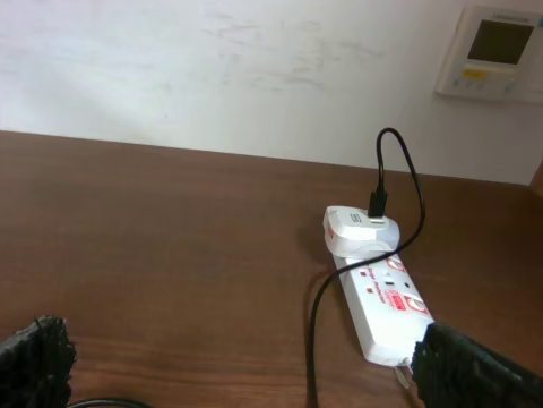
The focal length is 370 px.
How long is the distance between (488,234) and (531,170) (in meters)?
0.259

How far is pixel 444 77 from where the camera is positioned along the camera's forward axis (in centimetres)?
57.4

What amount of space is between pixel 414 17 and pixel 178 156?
0.403 meters

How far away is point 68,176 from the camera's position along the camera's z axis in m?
0.472

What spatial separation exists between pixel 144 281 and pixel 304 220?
0.216 metres

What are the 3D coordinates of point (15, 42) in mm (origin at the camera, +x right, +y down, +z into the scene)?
(-369, -232, 500)

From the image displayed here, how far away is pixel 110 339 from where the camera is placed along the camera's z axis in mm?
272

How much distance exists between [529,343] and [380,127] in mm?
374

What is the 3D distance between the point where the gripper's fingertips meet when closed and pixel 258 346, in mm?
212

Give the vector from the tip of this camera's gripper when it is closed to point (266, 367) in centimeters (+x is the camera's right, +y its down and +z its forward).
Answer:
(0.2, 8.9, 18.2)

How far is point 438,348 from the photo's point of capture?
0.089 m

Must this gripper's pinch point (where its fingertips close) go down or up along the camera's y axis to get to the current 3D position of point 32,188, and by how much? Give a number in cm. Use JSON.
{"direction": "up", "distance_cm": 5.3}

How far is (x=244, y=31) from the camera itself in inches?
20.62

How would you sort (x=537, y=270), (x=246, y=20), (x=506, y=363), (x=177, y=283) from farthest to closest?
1. (x=246, y=20)
2. (x=537, y=270)
3. (x=177, y=283)
4. (x=506, y=363)

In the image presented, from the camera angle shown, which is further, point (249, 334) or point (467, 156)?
point (467, 156)

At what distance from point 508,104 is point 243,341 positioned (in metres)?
0.582

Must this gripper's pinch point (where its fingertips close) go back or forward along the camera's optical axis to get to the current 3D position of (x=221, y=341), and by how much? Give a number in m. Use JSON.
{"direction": "forward", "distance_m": 0.195}

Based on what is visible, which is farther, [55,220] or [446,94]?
[446,94]

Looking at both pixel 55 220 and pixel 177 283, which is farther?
pixel 55 220

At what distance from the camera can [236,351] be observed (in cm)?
28.4

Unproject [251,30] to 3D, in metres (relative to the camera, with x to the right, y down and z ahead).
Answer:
(-0.029, -0.249, 0.524)

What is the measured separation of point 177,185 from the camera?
1.629 feet

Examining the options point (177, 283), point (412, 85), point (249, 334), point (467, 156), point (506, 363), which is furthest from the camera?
point (467, 156)

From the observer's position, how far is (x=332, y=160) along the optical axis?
63.9cm

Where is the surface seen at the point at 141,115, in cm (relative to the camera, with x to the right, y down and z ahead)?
(-20.7, -14.1, 57.1)

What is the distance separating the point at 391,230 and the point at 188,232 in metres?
0.215

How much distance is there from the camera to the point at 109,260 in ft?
1.139
